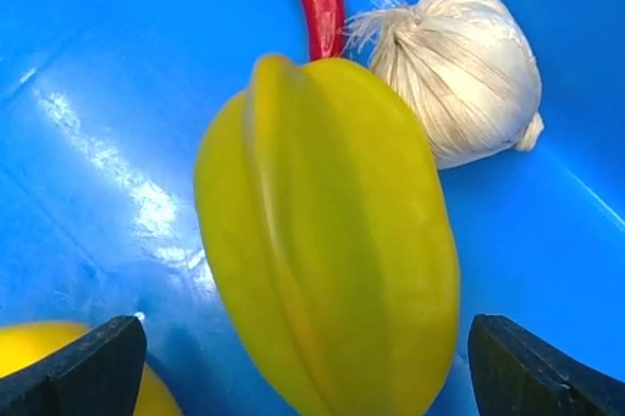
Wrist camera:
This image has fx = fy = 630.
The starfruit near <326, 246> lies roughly 3.2 cm from the fingertips.
